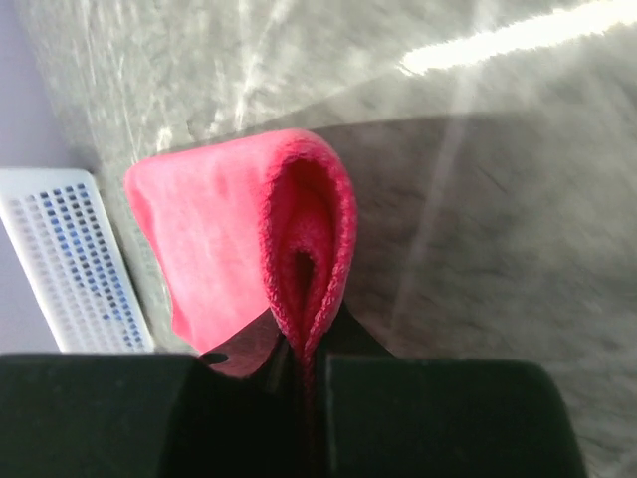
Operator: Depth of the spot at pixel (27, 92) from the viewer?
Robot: About 61.3 cm
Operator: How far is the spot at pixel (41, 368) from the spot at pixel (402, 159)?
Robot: About 10.8 cm
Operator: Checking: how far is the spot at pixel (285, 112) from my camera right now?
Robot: About 16.0 cm
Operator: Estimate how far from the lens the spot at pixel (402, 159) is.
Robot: About 12.3 cm
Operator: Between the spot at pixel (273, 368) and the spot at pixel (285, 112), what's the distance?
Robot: About 11.8 cm
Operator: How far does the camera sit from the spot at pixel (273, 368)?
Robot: About 6.7 cm
